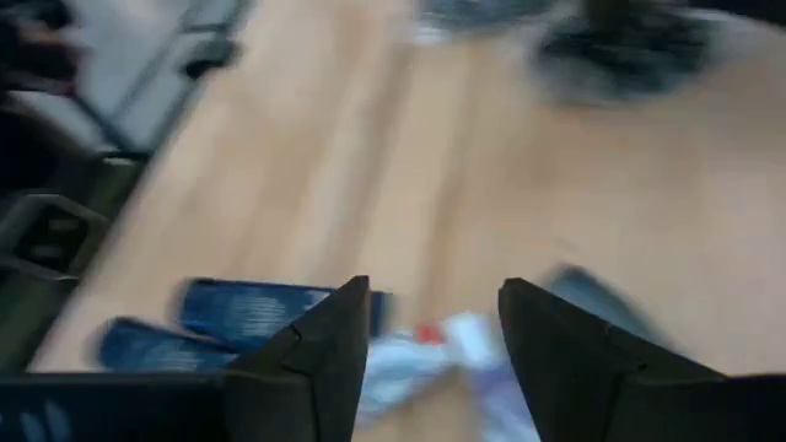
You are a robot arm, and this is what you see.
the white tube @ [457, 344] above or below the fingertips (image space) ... below
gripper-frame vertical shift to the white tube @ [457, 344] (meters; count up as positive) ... -0.053
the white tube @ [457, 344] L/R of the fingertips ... right
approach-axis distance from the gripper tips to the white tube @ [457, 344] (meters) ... 0.047
